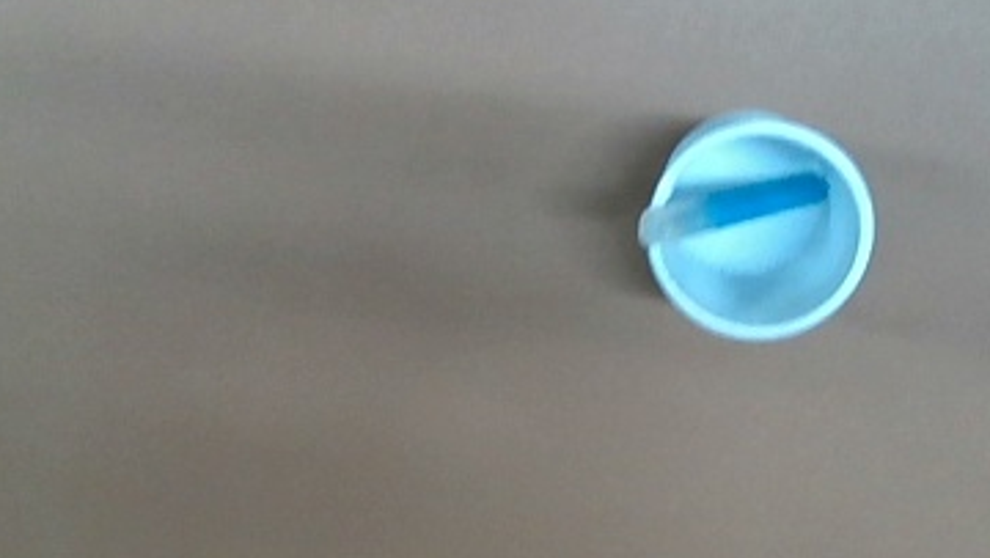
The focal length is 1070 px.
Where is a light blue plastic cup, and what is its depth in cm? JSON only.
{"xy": [763, 281], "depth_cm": 50.4}
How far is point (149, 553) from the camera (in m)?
0.606
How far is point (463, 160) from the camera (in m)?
0.537
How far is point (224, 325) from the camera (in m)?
0.571
